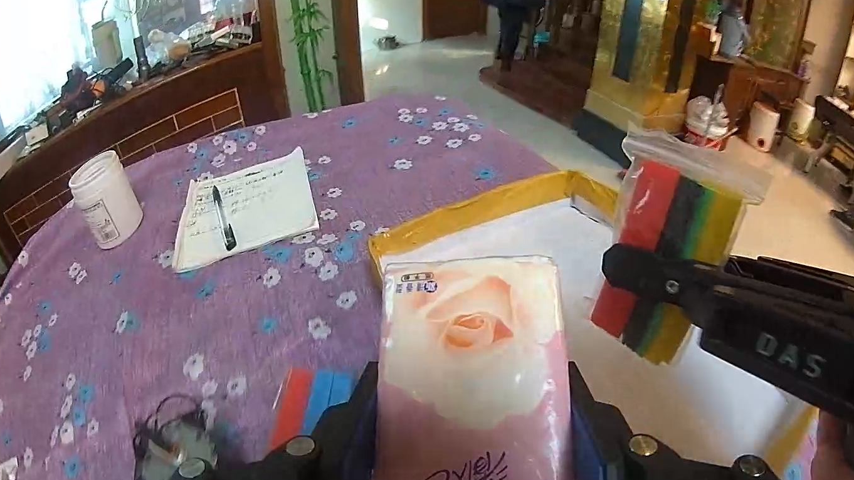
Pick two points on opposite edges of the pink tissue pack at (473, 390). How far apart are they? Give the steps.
True size ≈ 5.2 cm
Endpoints: (377, 390), (568, 390)
Size in pixels = 568 - 377 = 191 px
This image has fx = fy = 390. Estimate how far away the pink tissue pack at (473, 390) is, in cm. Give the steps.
Distance from the camera = focal length · true size / size in pixels = 390 · 5.2 / 191 = 10.6 cm
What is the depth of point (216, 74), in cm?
81.6
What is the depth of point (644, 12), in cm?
150.1
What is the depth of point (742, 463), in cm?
6.0
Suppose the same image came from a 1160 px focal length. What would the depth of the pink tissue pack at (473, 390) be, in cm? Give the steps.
Distance from the camera = focal length · true size / size in pixels = 1160 · 5.2 / 191 = 31.6 cm
